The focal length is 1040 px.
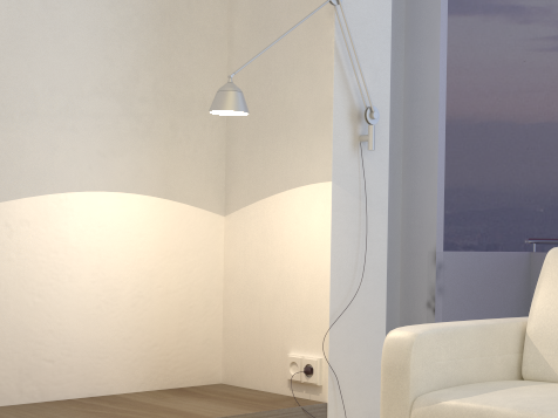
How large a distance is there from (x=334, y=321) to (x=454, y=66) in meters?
6.72

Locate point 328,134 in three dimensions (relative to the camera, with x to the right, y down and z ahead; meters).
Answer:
(0.21, -0.31, 4.36)

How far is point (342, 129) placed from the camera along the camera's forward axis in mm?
4381

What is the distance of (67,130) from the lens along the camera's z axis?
4315 millimetres

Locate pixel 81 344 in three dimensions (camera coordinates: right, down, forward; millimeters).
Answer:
(-825, 569, 4347)

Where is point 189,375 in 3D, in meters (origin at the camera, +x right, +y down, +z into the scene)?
(-0.41, 0.76, 4.72)

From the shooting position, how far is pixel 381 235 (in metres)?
4.54

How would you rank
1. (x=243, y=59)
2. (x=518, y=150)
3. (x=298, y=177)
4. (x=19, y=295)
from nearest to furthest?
(x=19, y=295) < (x=298, y=177) < (x=243, y=59) < (x=518, y=150)

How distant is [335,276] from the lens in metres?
4.35

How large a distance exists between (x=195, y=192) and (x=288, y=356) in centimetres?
88

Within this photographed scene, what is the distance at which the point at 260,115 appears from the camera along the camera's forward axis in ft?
15.4

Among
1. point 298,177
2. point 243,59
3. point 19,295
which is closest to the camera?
point 19,295

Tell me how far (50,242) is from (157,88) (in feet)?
2.81

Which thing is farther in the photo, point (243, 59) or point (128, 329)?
point (243, 59)

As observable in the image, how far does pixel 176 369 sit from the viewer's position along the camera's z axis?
15.3ft

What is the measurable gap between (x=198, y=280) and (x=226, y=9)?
4.16ft

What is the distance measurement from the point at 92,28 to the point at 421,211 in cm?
351

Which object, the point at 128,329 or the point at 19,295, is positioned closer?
the point at 19,295

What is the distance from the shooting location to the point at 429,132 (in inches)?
287

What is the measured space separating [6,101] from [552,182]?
24.1ft

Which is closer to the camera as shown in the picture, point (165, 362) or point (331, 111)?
point (331, 111)

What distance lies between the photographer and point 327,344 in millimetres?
4321

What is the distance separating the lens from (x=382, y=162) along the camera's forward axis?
14.9 feet
